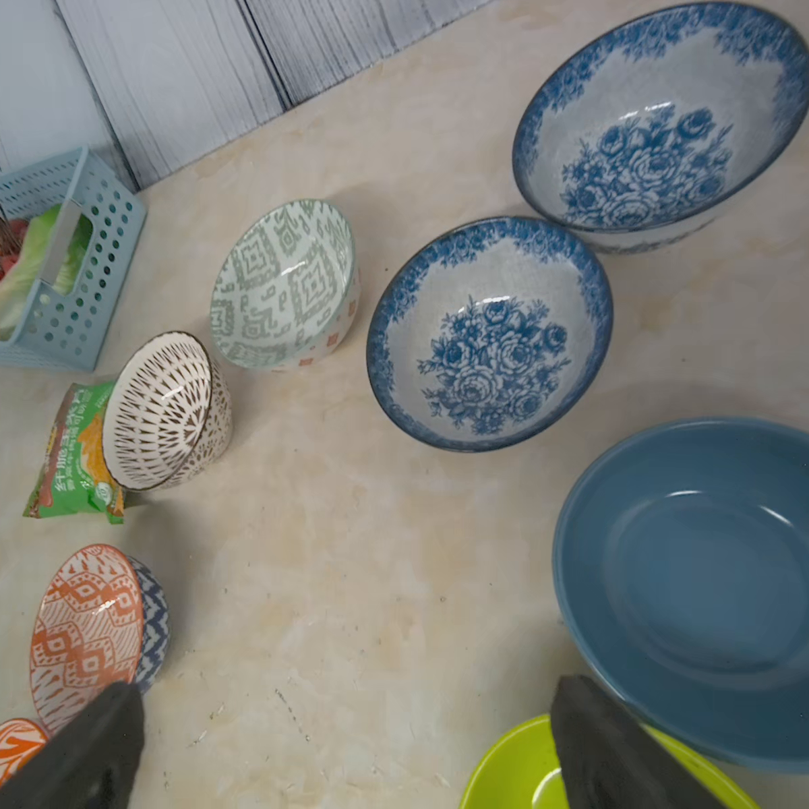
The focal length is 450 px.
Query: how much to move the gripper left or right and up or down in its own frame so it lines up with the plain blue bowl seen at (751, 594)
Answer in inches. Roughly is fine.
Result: Right by 7 in, then down by 2 in
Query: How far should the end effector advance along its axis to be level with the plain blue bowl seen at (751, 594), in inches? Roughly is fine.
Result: Around 3 in
